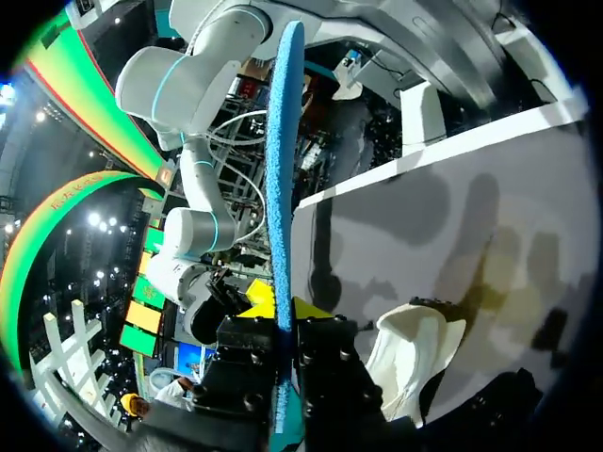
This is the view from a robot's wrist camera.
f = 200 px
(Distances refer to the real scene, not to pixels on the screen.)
- Distance of pixel (420, 123) relative to pixel (333, 62)? A rough figure will do. Spell it out.
- sixty-seven centimetres
- Next: pixel (399, 190) or pixel (230, 188), which is closer to the camera?
- pixel (399, 190)
- Which is further off, pixel (148, 109) or pixel (446, 127)?
- pixel (446, 127)
- Of pixel (333, 62) and pixel (420, 123), which is a longer way from the camera?
- pixel (333, 62)
- Can you estimate how far pixel (399, 190) is from pixel (148, 109)? A rough figure will do. Spell it out.
- forty-seven centimetres
